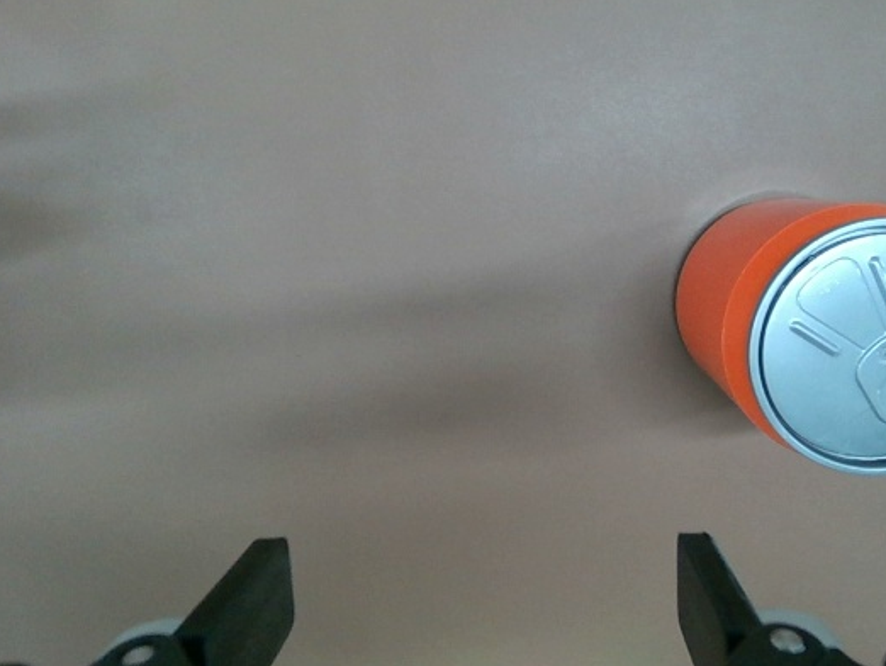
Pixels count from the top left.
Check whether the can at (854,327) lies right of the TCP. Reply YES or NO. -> YES
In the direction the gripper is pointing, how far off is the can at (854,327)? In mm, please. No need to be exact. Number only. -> 249
